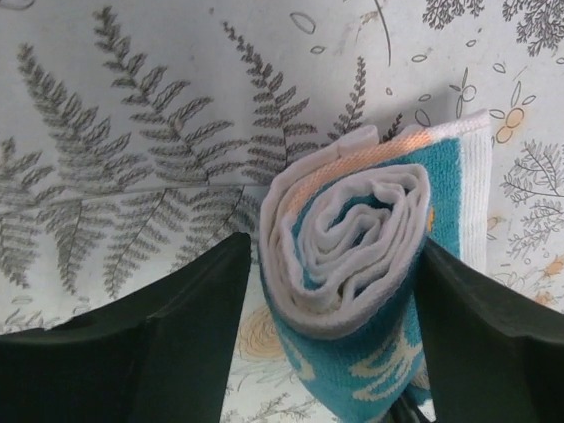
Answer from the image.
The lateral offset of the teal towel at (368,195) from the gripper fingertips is 1.2 cm to the right.
